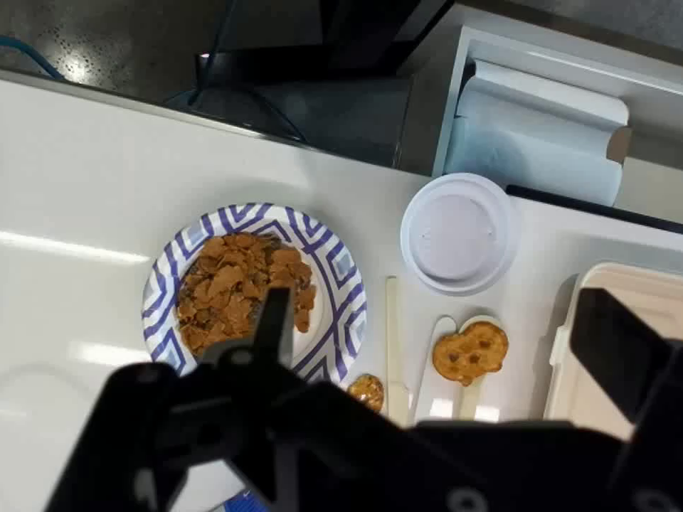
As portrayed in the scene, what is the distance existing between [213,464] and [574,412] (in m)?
0.291

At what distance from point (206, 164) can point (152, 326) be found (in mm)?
120

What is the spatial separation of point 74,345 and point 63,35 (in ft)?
2.906

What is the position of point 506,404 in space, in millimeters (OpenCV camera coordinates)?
(133, 120, 424)

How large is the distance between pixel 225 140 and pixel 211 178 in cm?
2.9

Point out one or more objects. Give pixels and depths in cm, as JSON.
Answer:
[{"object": "pretzel snack", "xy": [471, 353], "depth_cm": 40.8}]

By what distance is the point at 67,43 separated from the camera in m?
1.016

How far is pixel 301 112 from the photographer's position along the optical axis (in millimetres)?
1020

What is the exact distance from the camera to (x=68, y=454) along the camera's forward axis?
37.6cm

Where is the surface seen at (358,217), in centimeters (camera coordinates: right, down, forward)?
(1.3, -2.9, 39.5)

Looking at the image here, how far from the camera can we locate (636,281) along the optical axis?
0.420 meters

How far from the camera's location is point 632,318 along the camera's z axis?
5.33 inches

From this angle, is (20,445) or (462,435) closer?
(462,435)

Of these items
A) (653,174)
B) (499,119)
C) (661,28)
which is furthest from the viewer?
(661,28)

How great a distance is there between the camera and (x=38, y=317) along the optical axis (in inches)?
14.40

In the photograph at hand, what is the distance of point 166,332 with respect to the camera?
35.1 centimetres

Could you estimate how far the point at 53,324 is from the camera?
367mm

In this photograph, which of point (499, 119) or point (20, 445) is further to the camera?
point (499, 119)
